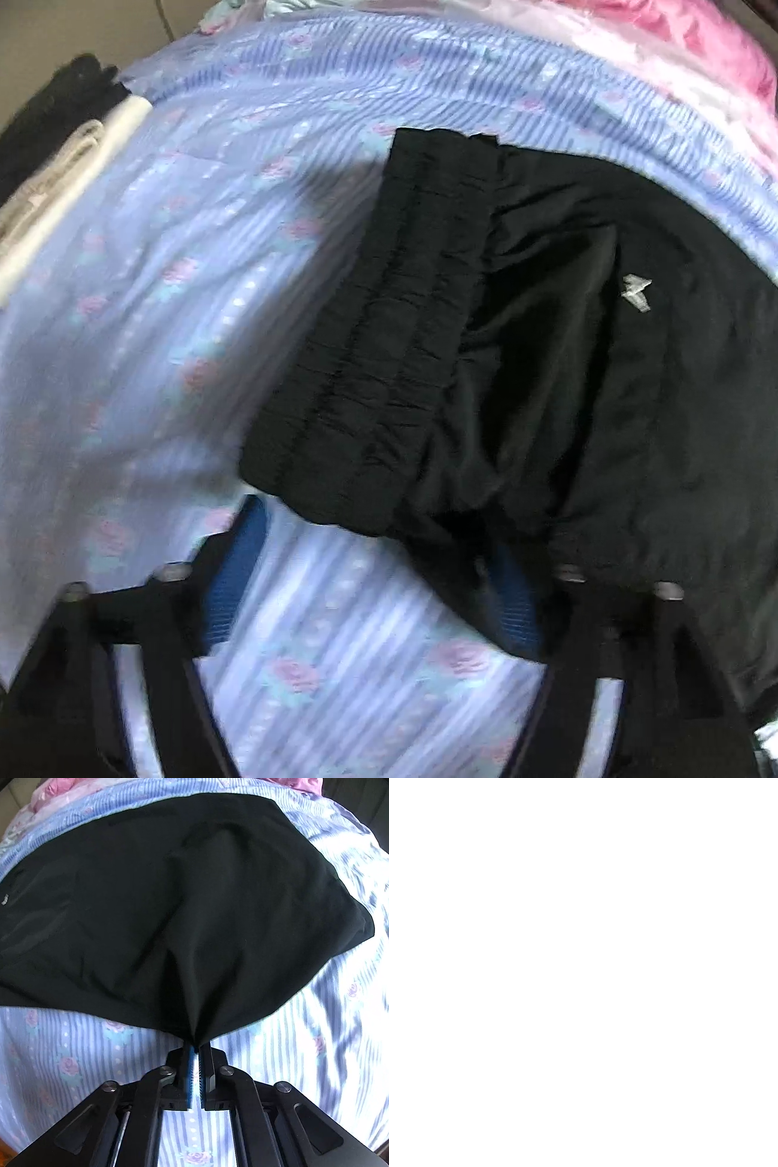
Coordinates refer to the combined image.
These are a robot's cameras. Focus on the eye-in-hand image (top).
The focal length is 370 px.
<question>Where along the depth axis is the surface at [343, 340], counting from the camera? A rough figure will do. Tell me briefly.</question>
<answer>The surface at [343, 340] sits 4 in from the camera.</answer>
<question>Camera-to-surface at [354, 578] range? A rough figure will do. Use a full sentence.</question>
<answer>Seen from the camera, the surface at [354, 578] lies at a depth of 5 in.</answer>
<question>Quick one: depth of the elastic waistband at [373, 335]? A rough figure will do. Use a full sentence.</question>
<answer>Measured from the camera, the elastic waistband at [373, 335] is 4 in away.</answer>
<question>What distance is there between the elastic waistband at [373, 335] and the small white logo at [635, 293]? A rough figure will do. Use a full sentence.</question>
<answer>The distance separating the elastic waistband at [373, 335] and the small white logo at [635, 293] is roughly 4 in.</answer>
